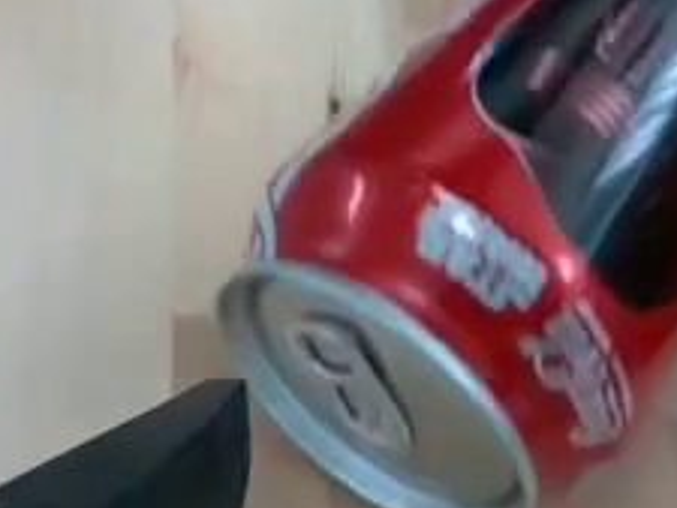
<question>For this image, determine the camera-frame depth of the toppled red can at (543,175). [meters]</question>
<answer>around 0.128 meters</answer>
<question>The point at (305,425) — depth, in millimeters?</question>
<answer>around 161 millimeters</answer>
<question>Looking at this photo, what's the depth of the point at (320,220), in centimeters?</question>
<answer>around 13.0 centimeters</answer>
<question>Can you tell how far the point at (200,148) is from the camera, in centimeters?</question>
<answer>around 20.2 centimeters</answer>
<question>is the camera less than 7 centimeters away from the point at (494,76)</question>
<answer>nope</answer>
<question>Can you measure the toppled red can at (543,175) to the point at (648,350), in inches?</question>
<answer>around 1.1 inches</answer>
